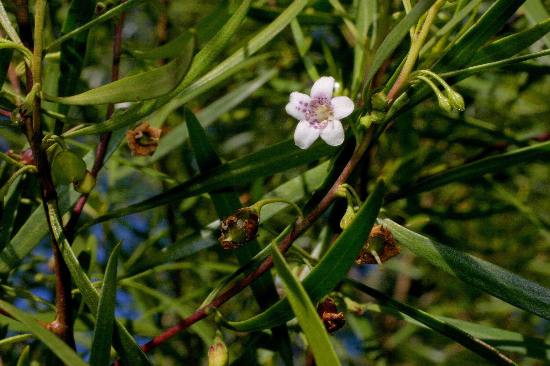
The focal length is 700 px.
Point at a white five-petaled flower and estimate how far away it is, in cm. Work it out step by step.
Pixel: (319, 114)
Edges: (306, 148), (331, 76)
Size in the image = √((331 - 306)² + (148 - 76)²) = 76 px
True size ≈ 1.4 cm
Depth = focal length · true size / size in the image = 700 · 1.4 / 76 = 12.9 cm
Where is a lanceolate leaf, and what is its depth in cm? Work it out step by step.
Pixel: (230, 175)
Edges: (78, 230), (334, 147)
Size in the image = √((334 - 78)² + (230 - 147)²) = 269 px
True size ≈ 5.2 cm
Depth = focal length · true size / size in the image = 700 · 5.2 / 269 = 13.5 cm
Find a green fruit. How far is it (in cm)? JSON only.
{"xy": [68, 167], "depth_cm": 12.0}
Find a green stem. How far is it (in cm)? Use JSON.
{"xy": [275, 200], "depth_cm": 12.2}
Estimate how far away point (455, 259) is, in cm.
11.5
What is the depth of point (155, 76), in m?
0.105
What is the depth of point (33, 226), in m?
0.137
